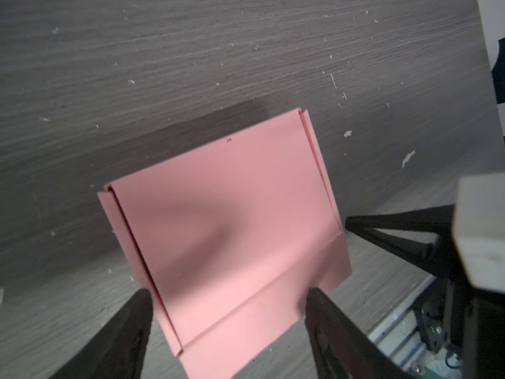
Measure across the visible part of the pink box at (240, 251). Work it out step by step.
Real size ≈ 12.9 cm
Edge pixels: (200, 147), (275, 339)
Size in pixels = √((275 − 200)² + (339 − 147)²) = 206 px
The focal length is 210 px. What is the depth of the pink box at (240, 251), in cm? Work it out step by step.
Depth = focal length × real size / size in pixels = 210 × 12.9 / 206 = 13.2 cm
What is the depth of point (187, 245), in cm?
12.1
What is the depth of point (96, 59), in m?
0.15
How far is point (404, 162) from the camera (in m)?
0.28
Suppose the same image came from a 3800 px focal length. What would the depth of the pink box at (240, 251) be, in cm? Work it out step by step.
Depth = focal length × real size / size in pixels = 3800 × 12.9 / 206 = 238.0 cm
